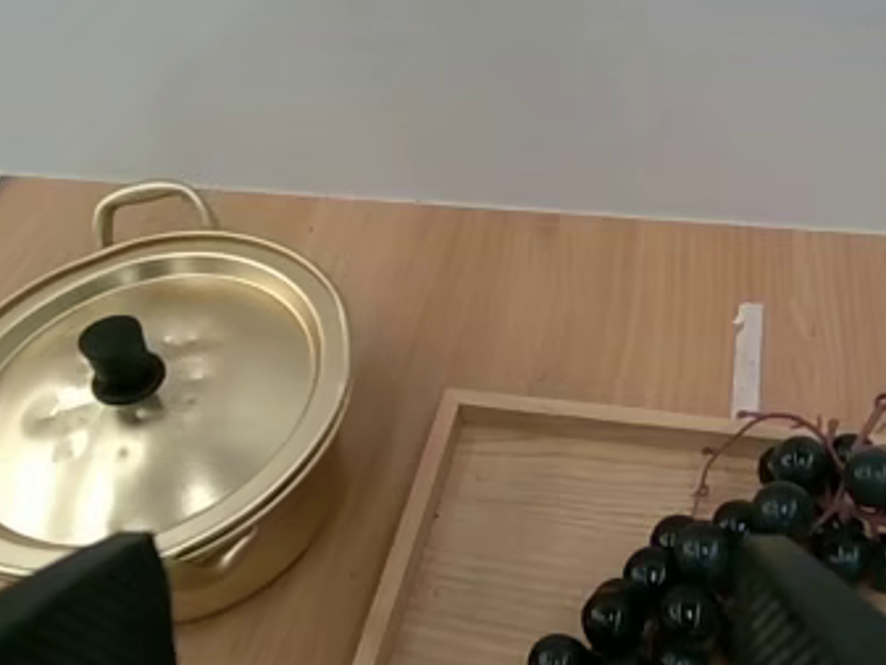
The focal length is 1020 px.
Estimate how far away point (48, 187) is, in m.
0.603
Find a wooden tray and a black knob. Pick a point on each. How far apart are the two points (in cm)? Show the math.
Wooden tray: at (535, 498), depth ≈ 42.2 cm
Black knob: at (130, 371), depth ≈ 37.6 cm
Gap across the image ≈ 15.9 cm
Depth gap = 42.2 − 37.6 = 4.6 cm
Straight-line distance = √(gap across the image² + depth gap²) = √(15.9² + 4.6²) = 16.6 cm
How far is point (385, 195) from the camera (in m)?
0.576
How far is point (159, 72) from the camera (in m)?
0.536
